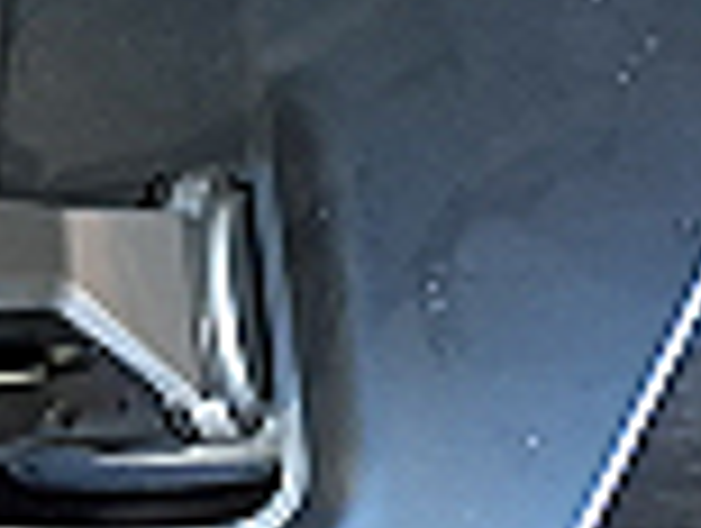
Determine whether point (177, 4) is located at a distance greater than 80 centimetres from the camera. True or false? false
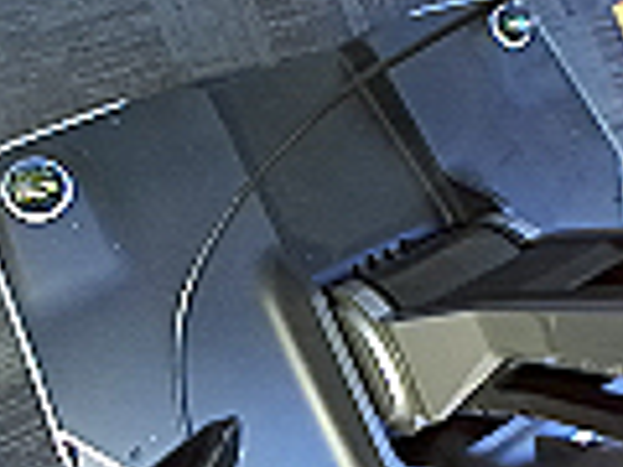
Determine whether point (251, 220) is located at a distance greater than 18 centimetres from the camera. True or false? true
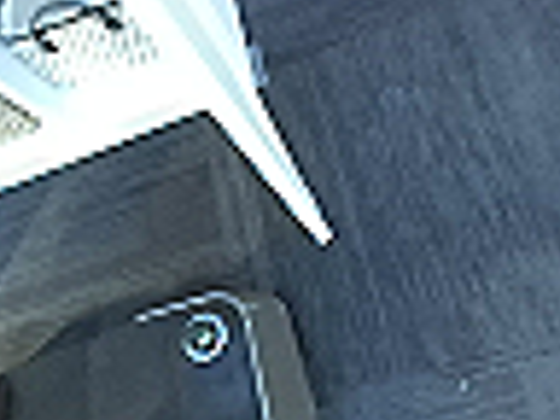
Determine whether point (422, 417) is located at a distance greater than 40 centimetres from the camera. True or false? true
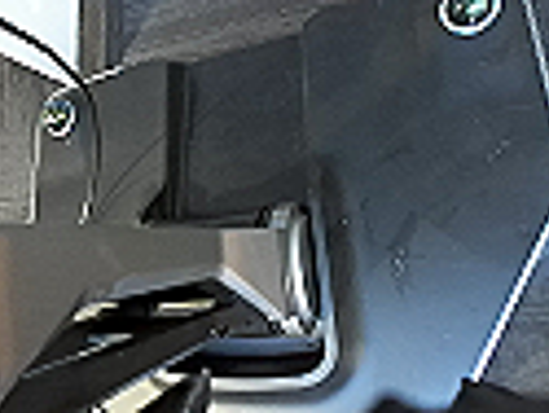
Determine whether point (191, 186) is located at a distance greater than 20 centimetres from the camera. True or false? true
